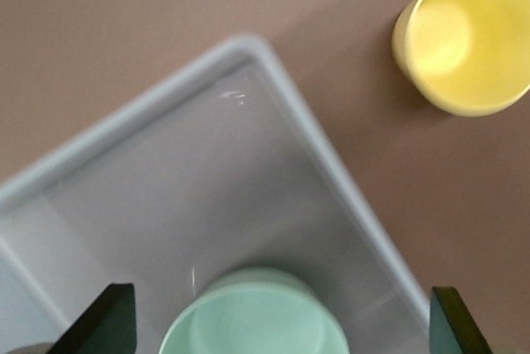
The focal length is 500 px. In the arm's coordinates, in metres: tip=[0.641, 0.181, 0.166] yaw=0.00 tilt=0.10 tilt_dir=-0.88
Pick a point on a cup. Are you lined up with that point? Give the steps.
Cup: at (474, 39)
Where the gripper would land: (285, 155)
Gap right in the image ≈ 0.128 m
Gap up in the image ≈ 0.076 m
Image right, in the arm's axes = (cos(yaw), sin(yaw)) = (cos(0.00), sin(0.00)) = (1.000, 0.000)
Image up, in the arm's axes = (-sin(yaw), cos(yaw)) = (0.000, 1.000)
Move = gap right × image right + gap up × image up = 0.128 × (1.000, 0.000) + 0.076 × (0.000, 1.000) = (0.128, 0.076) m
New position = tip + move = (0.641, 0.181) + (0.128, 0.076) = (0.769, 0.257) m
Length of the move = √(0.128² + 0.076²) = 0.149 m
Lined up (within 0.02 m)? 0.149 ≥ 0.02, so no
